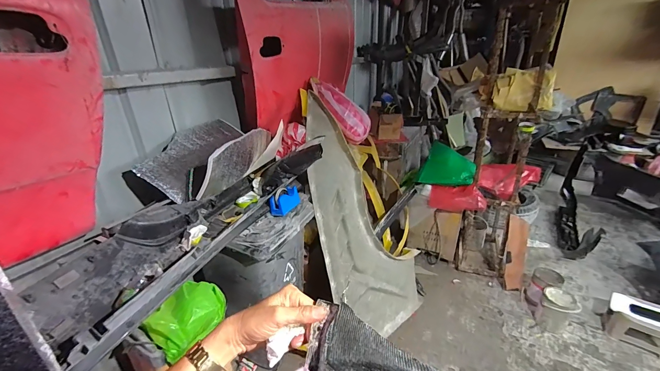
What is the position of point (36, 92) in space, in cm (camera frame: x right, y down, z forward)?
(-73.4, -23.2, 75.5)

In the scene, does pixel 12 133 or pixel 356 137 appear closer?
pixel 12 133

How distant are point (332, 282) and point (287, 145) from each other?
2.458 feet

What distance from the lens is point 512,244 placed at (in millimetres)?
2072

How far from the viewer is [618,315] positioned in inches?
68.47

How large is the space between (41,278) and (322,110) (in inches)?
49.53

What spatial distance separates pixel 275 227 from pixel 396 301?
95.7cm

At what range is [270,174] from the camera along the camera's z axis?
55.02 inches

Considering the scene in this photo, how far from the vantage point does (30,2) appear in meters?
0.688

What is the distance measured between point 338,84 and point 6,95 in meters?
1.905

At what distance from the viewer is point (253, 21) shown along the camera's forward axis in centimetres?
130.8

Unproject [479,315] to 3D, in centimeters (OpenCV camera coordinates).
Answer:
(95.5, 83.1, 192.2)

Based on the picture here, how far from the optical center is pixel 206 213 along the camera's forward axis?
3.973 ft

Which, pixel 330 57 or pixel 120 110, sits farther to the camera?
pixel 330 57

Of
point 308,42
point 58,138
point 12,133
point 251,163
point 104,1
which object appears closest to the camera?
point 12,133

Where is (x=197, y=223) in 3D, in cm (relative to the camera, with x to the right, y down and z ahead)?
(-50.6, 14.7, 115.1)

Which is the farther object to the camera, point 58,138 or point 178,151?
point 178,151

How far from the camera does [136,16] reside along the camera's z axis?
1136 millimetres

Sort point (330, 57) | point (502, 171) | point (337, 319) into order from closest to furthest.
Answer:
1. point (337, 319)
2. point (330, 57)
3. point (502, 171)

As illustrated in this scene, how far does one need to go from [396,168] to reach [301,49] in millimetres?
1171

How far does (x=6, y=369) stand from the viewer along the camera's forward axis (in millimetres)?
620

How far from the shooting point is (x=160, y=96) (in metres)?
1.276

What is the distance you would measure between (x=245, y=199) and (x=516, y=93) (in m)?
1.619
